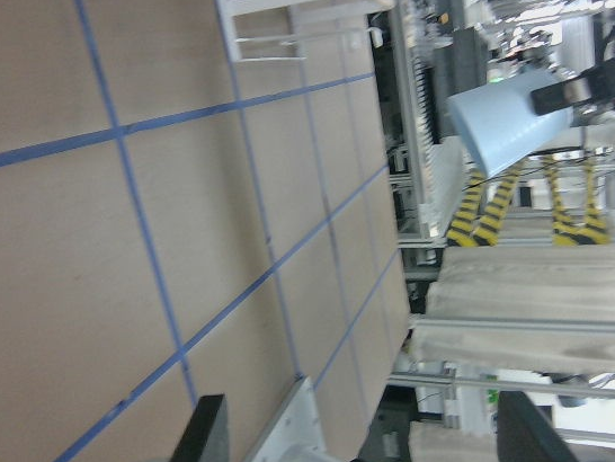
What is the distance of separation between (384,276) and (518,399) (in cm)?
104.0

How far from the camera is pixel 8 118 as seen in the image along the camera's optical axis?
38.4 cm

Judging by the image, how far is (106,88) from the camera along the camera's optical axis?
45.9 cm

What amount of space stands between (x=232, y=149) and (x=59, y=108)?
0.765 feet

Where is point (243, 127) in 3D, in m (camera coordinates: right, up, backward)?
(-0.079, 0.128, -0.647)

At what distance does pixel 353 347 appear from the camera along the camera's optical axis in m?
1.032

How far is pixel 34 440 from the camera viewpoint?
15.99 inches

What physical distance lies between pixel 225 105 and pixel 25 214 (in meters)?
0.279

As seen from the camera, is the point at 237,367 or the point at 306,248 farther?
the point at 306,248

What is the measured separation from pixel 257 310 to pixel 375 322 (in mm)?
503

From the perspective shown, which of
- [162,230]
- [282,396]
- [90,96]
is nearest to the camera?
[90,96]

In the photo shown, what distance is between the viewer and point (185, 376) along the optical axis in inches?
21.70

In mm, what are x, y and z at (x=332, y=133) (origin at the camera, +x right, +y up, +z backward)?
(46, 175, -931)

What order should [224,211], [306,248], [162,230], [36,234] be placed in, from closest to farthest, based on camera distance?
[36,234] < [162,230] < [224,211] < [306,248]

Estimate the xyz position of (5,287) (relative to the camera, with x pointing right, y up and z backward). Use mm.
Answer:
(-219, -41, -385)

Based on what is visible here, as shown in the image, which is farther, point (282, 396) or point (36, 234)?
point (282, 396)

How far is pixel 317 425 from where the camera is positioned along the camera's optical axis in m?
0.854

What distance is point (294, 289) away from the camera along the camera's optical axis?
0.795m

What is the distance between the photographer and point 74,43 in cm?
43.1

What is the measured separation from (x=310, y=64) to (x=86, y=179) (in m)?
0.499

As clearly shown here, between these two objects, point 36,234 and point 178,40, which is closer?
point 36,234

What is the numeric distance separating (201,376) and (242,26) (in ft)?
1.407

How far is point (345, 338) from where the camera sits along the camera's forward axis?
39.24 inches
